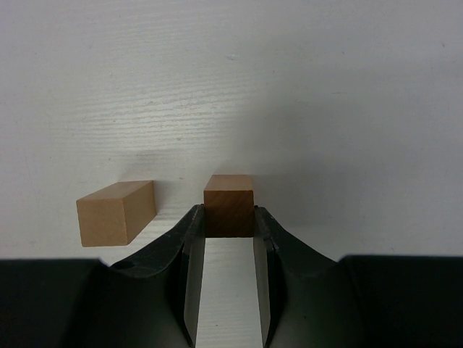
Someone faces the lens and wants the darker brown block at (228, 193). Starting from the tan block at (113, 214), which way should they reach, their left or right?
Left

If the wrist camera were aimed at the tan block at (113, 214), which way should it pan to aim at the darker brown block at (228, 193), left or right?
Right

